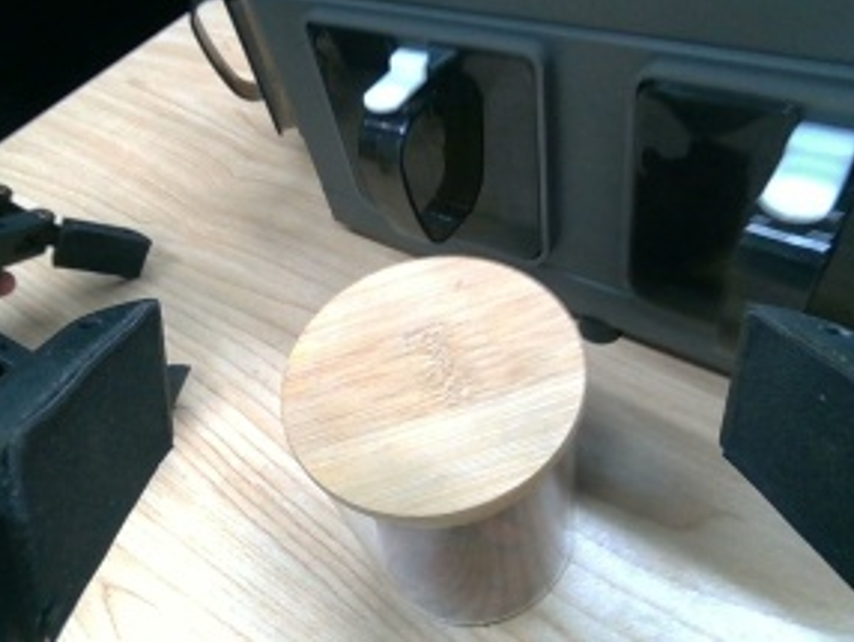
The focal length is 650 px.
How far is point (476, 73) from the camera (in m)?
0.18
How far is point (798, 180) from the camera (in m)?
0.13
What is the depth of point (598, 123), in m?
0.17
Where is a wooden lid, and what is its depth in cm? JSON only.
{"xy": [434, 374], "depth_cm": 14.1}
